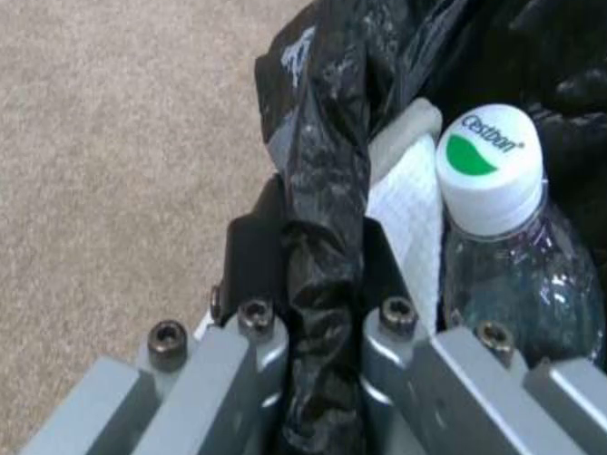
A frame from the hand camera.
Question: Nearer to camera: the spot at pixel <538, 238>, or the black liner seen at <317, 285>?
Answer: The black liner seen at <317, 285>

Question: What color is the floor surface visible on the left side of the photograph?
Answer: Beige

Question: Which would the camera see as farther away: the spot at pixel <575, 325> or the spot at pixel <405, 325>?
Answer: The spot at pixel <575, 325>

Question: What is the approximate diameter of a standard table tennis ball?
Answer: About 40 millimeters

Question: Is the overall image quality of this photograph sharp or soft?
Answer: Soft

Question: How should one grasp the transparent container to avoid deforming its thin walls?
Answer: Gently, with light pressure

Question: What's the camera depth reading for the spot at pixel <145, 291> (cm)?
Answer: 41 centimetres

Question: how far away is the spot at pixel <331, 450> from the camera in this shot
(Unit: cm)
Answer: 9 centimetres

